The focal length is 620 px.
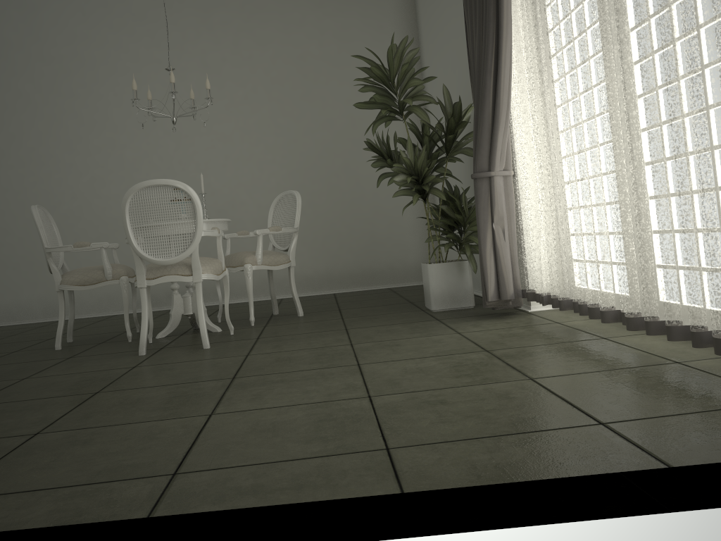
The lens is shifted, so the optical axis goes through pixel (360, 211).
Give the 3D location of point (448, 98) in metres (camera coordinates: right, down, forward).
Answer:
(0.64, -0.81, 4.48)

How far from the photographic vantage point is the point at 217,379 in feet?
9.47

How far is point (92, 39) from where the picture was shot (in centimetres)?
703

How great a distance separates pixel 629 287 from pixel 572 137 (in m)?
0.82

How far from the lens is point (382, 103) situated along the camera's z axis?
4.54 metres

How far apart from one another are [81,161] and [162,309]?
1.89m

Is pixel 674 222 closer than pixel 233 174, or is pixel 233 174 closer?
pixel 674 222

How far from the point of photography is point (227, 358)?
3433 millimetres

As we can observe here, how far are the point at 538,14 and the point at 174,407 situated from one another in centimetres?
271

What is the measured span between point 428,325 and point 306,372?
4.23ft

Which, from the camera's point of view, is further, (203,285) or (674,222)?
(203,285)

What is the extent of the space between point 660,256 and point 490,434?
3.51 ft

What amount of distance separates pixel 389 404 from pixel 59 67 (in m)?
6.37

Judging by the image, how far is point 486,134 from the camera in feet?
12.7

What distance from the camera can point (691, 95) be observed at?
2090 millimetres

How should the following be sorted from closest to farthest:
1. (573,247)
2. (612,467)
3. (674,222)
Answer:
(612,467), (674,222), (573,247)

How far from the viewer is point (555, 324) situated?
3.55 metres

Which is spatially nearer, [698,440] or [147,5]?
[698,440]

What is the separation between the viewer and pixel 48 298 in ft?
22.5

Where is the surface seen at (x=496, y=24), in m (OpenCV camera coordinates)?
(0.80, -1.09, 3.63)

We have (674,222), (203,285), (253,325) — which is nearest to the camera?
(674,222)

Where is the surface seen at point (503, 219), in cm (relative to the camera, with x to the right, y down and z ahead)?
(92, 5, 400)

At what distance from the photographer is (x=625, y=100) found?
2.52 meters
